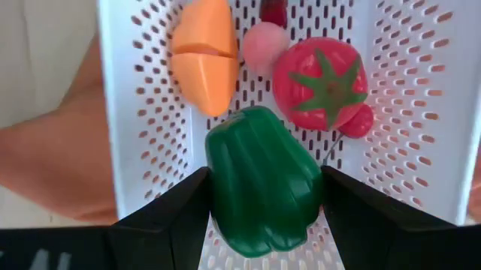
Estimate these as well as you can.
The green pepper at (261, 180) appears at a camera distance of 3 inches.
